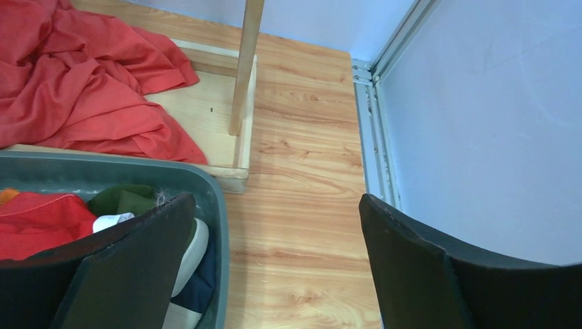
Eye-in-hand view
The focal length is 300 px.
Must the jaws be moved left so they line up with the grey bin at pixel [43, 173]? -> yes
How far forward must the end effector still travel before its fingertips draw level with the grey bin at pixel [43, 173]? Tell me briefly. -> 13.4 cm.
